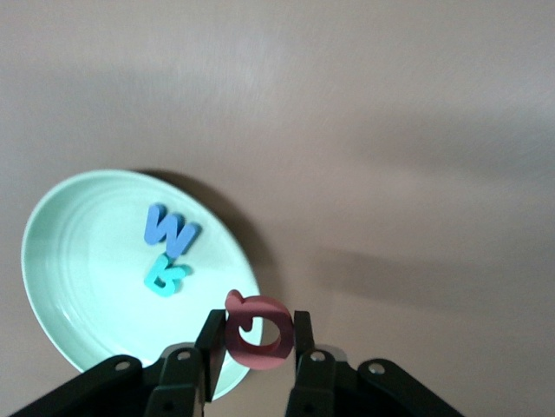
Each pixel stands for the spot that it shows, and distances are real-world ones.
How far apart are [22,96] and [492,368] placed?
398mm

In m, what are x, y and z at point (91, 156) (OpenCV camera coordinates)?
(-0.143, -0.042, 0.254)

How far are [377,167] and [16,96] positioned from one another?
27.1cm

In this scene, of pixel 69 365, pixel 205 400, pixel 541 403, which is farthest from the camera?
pixel 69 365

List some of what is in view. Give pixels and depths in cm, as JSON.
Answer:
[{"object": "mint green plate", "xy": [69, 287], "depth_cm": 28.3}, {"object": "teal letter", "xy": [165, 280], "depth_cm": 25.9}, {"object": "red rounded letter", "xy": [256, 356], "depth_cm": 15.2}]

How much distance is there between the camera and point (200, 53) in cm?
21.5

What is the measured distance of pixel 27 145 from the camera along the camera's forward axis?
26.3cm

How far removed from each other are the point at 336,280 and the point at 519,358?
5.34 inches

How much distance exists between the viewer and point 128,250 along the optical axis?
0.267 meters

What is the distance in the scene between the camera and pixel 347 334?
0.251 m

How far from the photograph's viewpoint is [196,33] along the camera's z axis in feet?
0.696

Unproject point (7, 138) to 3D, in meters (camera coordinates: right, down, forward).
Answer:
(-0.217, -0.058, 0.265)

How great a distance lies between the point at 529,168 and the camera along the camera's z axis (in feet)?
0.641

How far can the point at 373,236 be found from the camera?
0.226 meters

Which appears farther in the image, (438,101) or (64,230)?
(64,230)

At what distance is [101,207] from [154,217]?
4.8 centimetres

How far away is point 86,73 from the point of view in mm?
235

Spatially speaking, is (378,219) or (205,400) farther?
(378,219)
